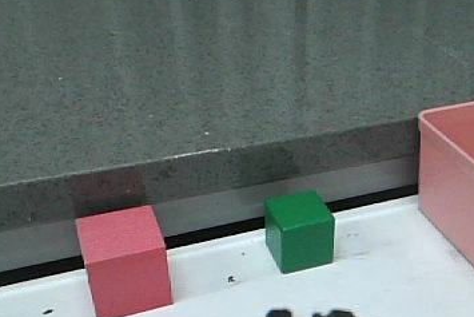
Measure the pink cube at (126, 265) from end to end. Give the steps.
Actual span ≈ 8.2 cm
Endpoints: (115, 212), (137, 312)
Span in pixels = √((137 − 115)² + (312 − 212)²) = 102 px
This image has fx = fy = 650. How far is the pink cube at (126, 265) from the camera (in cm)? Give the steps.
Distance from the camera = focal length × actual span ÷ span in pixels = 650 × 8.2 ÷ 102 = 52.3 cm
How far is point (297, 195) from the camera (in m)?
0.579
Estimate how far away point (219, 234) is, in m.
0.611
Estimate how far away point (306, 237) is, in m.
0.552
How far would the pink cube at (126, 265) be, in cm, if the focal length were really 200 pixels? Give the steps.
Distance from the camera = focal length × actual span ÷ span in pixels = 200 × 8.2 ÷ 102 = 16.1 cm
